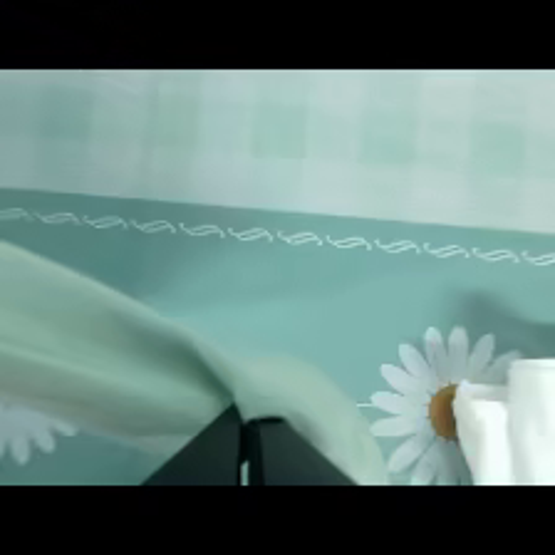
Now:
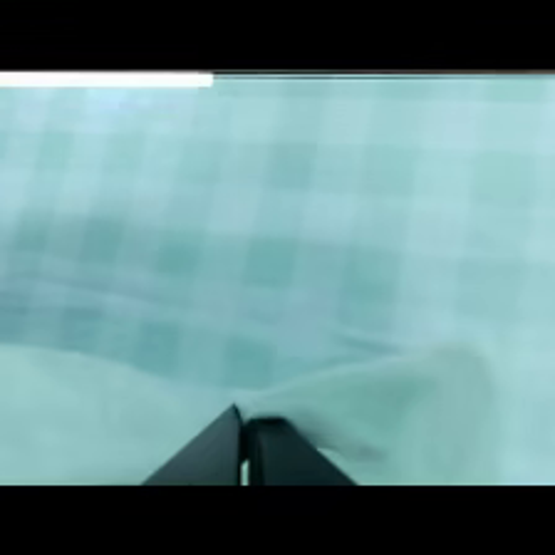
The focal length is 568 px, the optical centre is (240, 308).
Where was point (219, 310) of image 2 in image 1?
out of view
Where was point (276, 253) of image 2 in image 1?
out of view
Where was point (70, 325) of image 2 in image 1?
out of view
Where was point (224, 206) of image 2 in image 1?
out of view
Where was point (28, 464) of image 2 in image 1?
out of view
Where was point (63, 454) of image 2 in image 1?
out of view
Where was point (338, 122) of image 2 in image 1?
out of view
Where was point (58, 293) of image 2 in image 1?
out of view
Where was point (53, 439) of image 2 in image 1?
out of view
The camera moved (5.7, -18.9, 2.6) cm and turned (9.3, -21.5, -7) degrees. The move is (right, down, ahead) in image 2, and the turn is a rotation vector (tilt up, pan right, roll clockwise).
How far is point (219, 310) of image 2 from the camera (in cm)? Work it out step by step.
Match in image 1: out of view, so can't triangulate
Depth by eye ≈ 45.5 cm
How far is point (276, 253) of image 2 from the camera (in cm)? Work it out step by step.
Match in image 1: out of view, so can't triangulate
Depth by eye ≈ 44.9 cm
